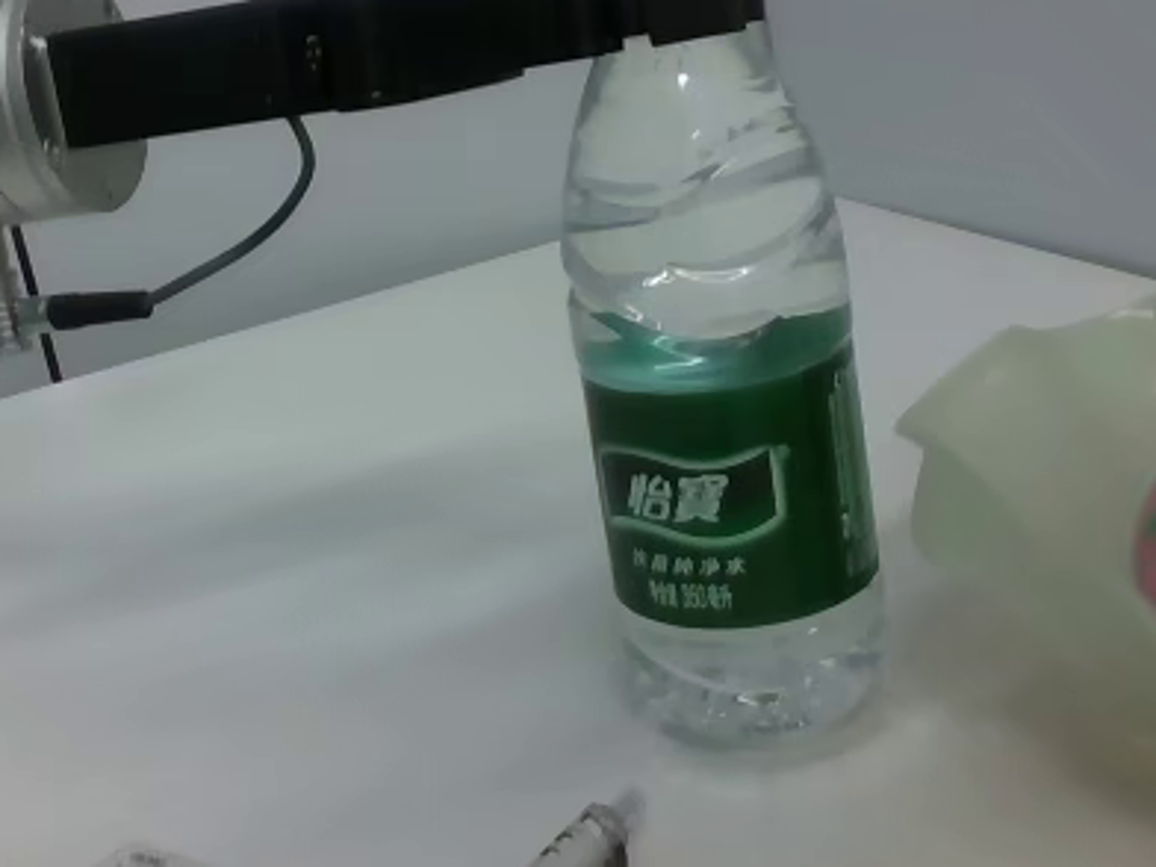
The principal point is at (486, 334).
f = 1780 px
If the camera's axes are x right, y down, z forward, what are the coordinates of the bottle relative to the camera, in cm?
(4.4, -1.7, 35.4)

